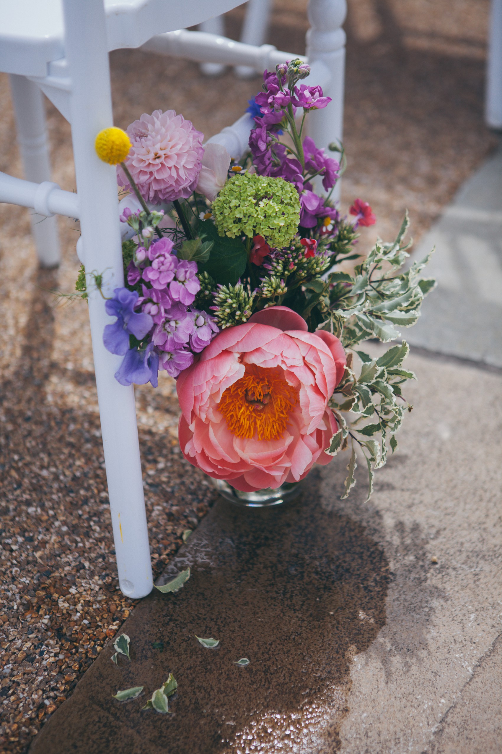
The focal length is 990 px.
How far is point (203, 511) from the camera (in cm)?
98.4
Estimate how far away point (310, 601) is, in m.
0.899
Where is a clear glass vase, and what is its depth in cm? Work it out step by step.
Pixel: (258, 495)
Opposite edges: (218, 491), (298, 494)
Span in pixels = sqrt((298 - 218)**2 + (494 - 491)**2) = 80 px
True span ~ 7.9 cm
Depth = focal length * true span / span in pixels = 990 * 7.9 / 80 = 97.8 cm
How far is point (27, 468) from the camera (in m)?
1.020
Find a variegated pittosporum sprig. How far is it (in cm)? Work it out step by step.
Pixel: (384, 372)
Opposite edges: (366, 499), (407, 216)
Span in pixels = sqrt((407 - 366)**2 + (499 - 216)**2) = 286 px
True span ~ 25.8 cm
Depth = focal length * true span / span in pixels = 990 * 25.8 / 286 = 89.3 cm
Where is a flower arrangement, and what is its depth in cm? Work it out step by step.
Pixel: (257, 292)
Opposite edges: (173, 111), (345, 494)
Span in pixels = sqrt((345 - 173)**2 + (494 - 111)**2) = 420 px
True span ~ 35.8 cm
Depth = focal length * true span / span in pixels = 990 * 35.8 / 420 = 84.4 cm
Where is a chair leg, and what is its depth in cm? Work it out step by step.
Pixel: (34, 161)
Opposite edges: (22, 77), (50, 265)
Span in pixels = sqrt((50 - 22)**2 + (265 - 77)**2) = 190 px
True span ~ 22.4 cm
Depth = focal length * true span / span in pixels = 990 * 22.4 / 190 = 116.7 cm
